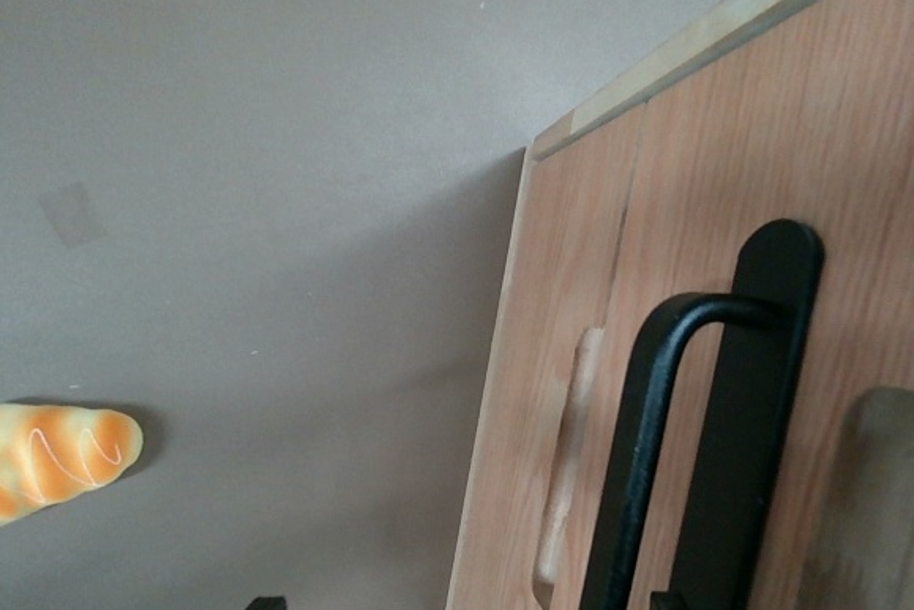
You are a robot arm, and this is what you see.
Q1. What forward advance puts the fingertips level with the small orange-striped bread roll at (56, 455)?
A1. 6.0 in in the pointing direction.

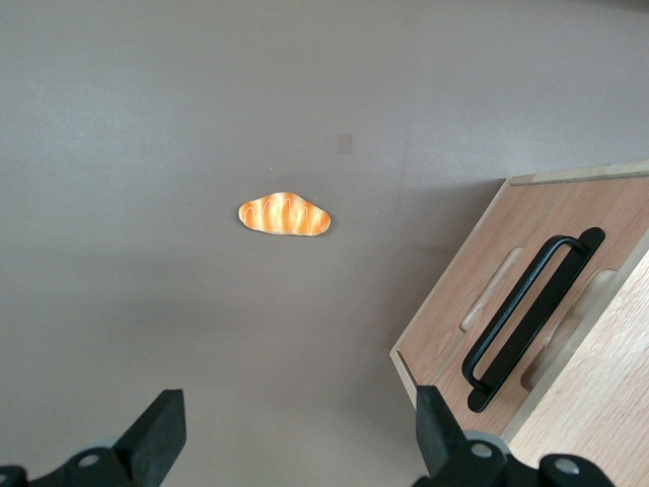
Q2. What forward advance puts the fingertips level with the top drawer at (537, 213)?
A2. 12.4 in in the pointing direction.

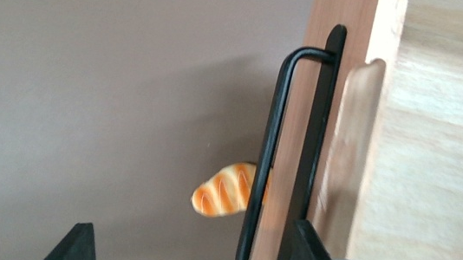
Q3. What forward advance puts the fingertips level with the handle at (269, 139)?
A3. 2.5 in in the pointing direction.

